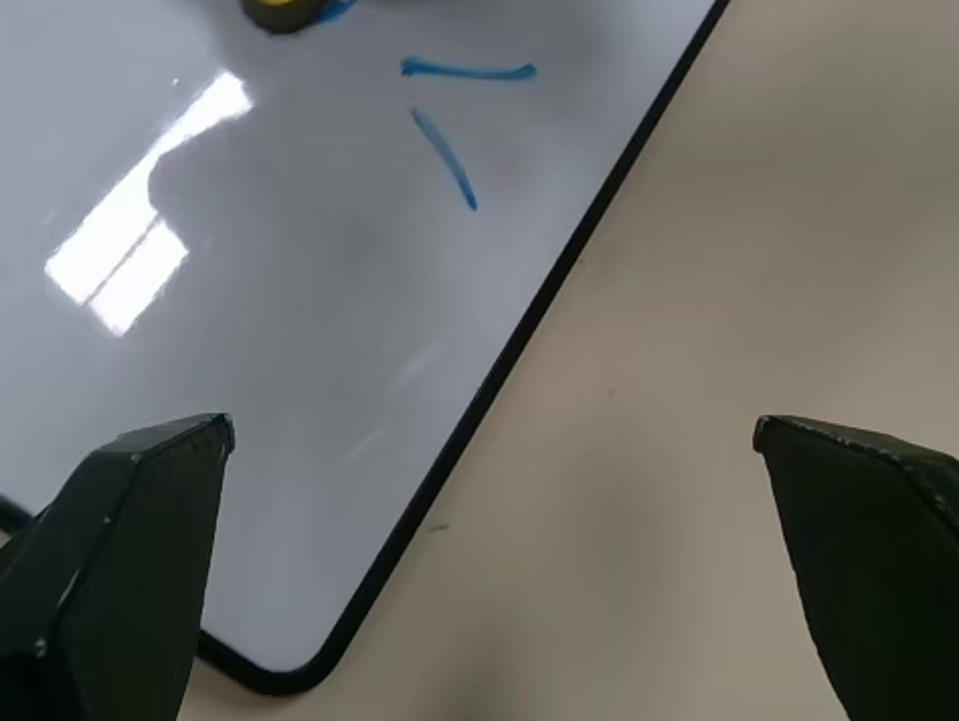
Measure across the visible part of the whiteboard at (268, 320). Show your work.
Real span ≈ 13.8 cm
Edge pixels: (268, 37), (268, 685)
Span in pixels = 685 - 37 = 648 px
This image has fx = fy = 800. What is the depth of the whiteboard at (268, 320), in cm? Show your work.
Depth = focal length × real span / span in pixels = 800 × 13.8 / 648 = 17.0 cm
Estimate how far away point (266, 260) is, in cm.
16.8
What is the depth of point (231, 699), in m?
0.16
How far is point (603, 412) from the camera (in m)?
0.19
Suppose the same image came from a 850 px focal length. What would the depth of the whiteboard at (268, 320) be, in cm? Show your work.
Depth = focal length × real span / span in pixels = 850 × 13.8 / 648 = 18.1 cm
